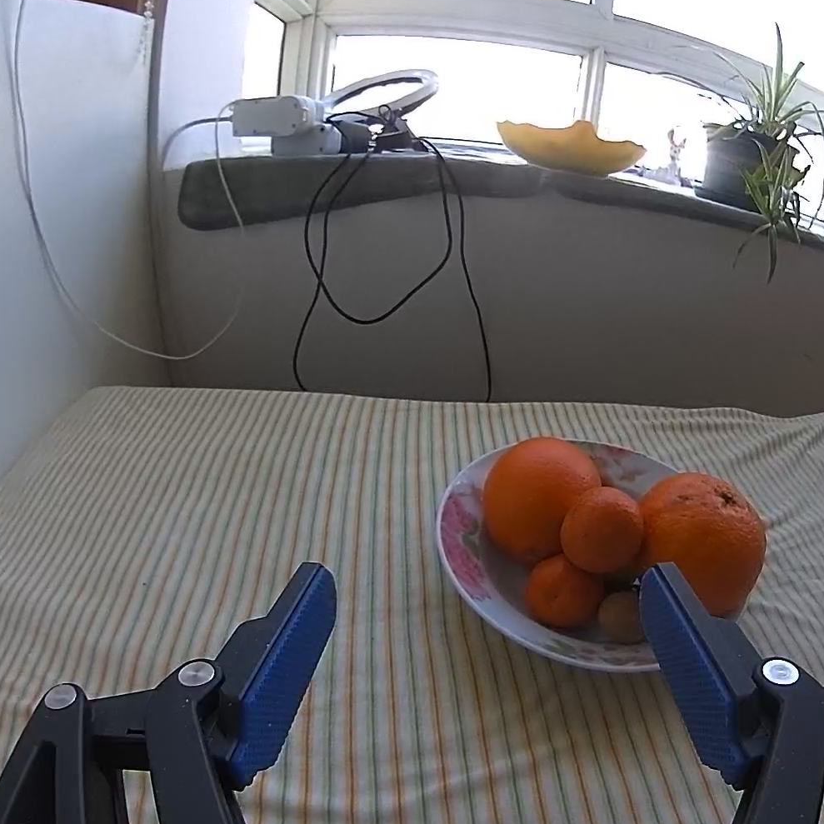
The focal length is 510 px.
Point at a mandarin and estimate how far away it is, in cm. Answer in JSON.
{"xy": [603, 528], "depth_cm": 21.5}
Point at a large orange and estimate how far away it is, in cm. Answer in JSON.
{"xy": [538, 497], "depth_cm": 24.8}
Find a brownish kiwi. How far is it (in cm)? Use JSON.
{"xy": [620, 616], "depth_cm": 22.0}
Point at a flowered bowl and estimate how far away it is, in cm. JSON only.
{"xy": [464, 548], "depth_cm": 25.8}
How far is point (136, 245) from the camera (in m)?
0.458
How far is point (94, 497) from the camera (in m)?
0.275
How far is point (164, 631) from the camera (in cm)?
20.8
